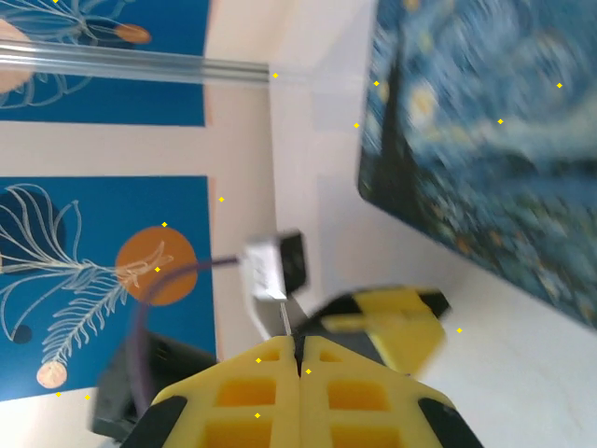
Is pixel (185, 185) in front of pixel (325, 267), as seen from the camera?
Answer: nope
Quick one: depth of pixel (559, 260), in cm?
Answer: 11.6
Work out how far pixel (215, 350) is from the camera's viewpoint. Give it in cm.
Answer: 77.5
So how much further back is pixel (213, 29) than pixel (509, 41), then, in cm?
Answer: 54.6
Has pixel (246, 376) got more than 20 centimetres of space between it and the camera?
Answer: nope
